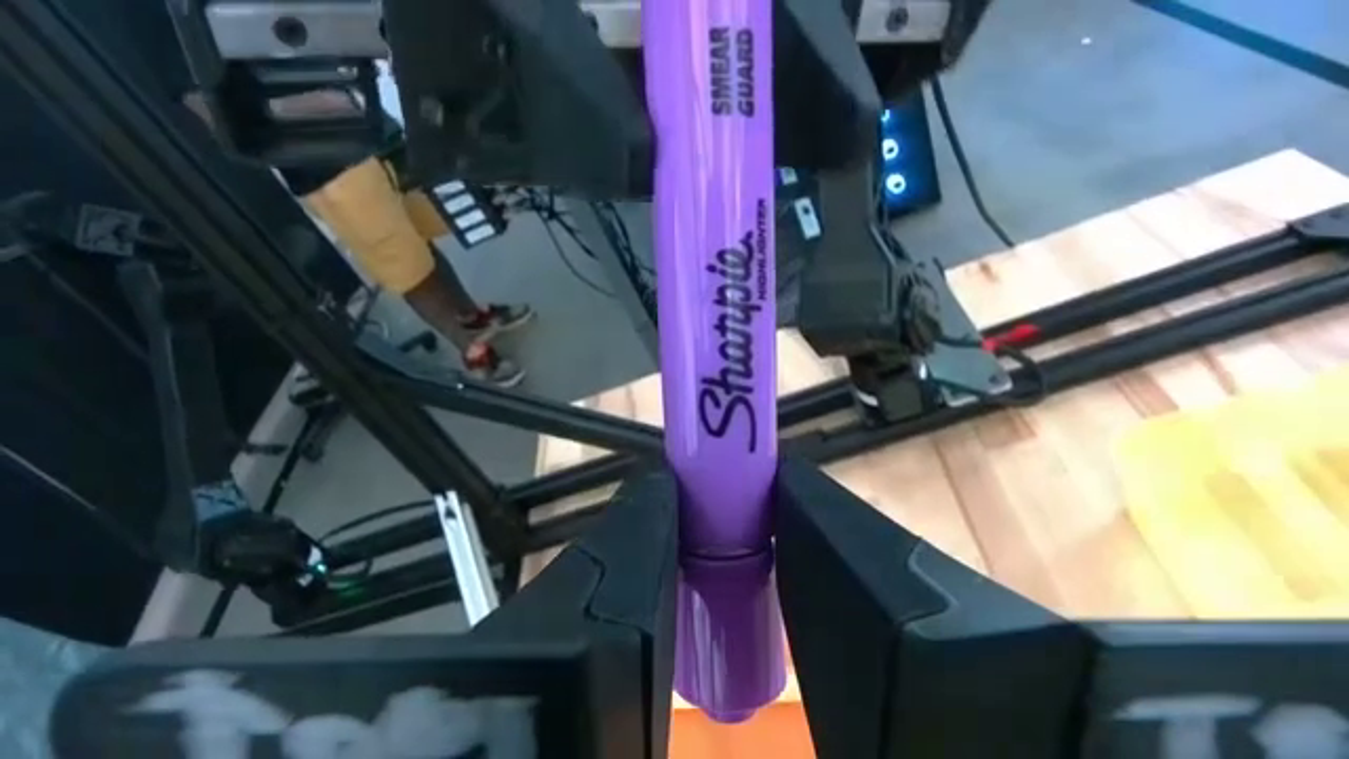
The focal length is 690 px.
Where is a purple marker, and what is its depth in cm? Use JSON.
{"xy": [705, 34], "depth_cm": 8.5}
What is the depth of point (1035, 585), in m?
0.435
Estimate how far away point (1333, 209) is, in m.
0.516
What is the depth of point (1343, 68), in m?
1.875
